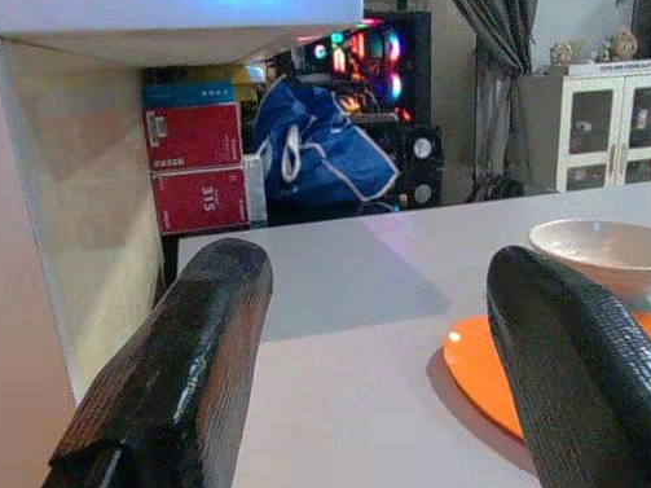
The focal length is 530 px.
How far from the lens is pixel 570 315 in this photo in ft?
0.236

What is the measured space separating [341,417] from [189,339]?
0.351 metres

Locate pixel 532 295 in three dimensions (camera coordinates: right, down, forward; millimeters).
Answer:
(33, 8, 83)

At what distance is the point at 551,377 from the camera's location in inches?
2.99

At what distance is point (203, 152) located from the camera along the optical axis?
870 millimetres

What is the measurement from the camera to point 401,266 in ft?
2.216

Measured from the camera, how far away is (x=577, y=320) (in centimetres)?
7.0

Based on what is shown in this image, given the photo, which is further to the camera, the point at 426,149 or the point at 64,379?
the point at 426,149

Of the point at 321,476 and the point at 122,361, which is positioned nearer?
the point at 122,361

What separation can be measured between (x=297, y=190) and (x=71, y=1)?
706mm

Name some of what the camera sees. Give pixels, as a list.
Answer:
- plate (482,373)

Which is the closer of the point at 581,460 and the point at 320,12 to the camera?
the point at 581,460

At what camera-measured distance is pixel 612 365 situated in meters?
0.063

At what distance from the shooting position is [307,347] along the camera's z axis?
49.6 cm

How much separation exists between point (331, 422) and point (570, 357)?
34.6 cm

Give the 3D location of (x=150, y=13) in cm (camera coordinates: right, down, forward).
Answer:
(-9.4, -12.4, 27.9)

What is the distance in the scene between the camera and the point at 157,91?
861mm

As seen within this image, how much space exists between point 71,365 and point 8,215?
0.348ft
